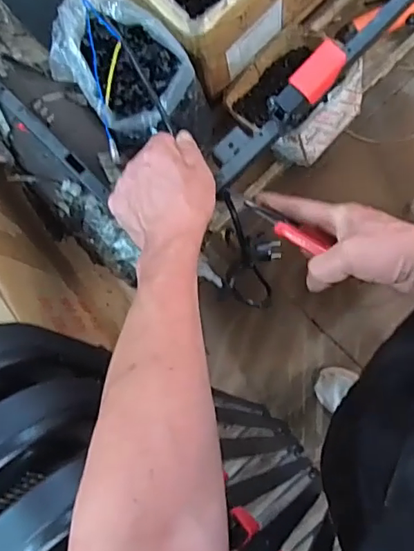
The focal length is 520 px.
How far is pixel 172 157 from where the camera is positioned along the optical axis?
0.486 metres

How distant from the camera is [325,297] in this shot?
1.350 meters

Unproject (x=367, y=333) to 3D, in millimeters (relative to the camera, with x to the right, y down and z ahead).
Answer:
(413, 150, 1325)

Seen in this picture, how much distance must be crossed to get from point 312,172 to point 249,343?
0.499 meters

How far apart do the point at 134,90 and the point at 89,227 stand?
0.187 metres

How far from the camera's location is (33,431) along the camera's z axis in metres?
0.409

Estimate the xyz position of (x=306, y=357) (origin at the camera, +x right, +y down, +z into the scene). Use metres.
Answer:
(0.262, 0.215, 1.359)

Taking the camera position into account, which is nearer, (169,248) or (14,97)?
(169,248)

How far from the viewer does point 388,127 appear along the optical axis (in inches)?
56.00

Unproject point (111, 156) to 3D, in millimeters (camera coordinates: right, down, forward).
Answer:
(-104, -130, 567)

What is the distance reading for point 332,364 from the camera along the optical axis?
134.8 cm

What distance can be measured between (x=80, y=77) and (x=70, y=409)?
1.254ft

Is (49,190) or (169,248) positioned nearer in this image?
(169,248)

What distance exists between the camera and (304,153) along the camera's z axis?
0.704 m

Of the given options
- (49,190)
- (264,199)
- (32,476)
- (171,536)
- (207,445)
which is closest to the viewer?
(171,536)

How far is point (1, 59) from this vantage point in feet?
1.968

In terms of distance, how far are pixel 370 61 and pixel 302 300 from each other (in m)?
0.688

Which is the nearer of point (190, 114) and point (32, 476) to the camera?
point (32, 476)

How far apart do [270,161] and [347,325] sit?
71.5 centimetres

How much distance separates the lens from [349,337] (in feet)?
4.395

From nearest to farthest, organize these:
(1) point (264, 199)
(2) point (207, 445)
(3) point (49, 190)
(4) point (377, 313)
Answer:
(2) point (207, 445) < (1) point (264, 199) < (3) point (49, 190) < (4) point (377, 313)

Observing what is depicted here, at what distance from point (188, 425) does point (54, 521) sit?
126mm

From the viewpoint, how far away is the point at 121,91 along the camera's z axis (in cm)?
63.0
